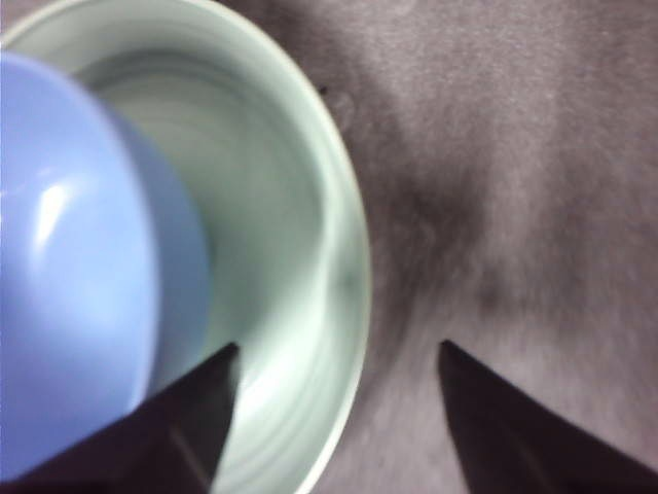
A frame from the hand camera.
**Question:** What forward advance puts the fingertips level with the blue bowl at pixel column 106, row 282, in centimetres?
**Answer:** That'd be 5.7 centimetres.

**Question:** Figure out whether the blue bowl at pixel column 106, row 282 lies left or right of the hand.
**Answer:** Hmm, left.

